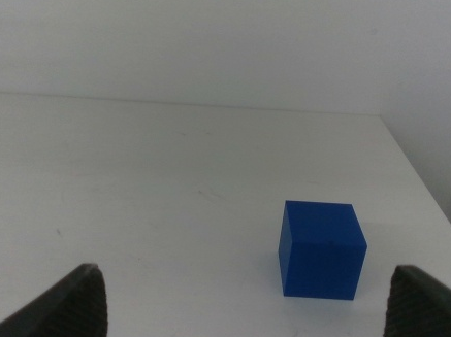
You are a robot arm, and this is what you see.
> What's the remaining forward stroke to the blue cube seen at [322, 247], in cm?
Estimated 17.7 centimetres.
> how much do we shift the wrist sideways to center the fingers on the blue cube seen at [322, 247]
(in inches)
Close to 2.3 inches to the right.
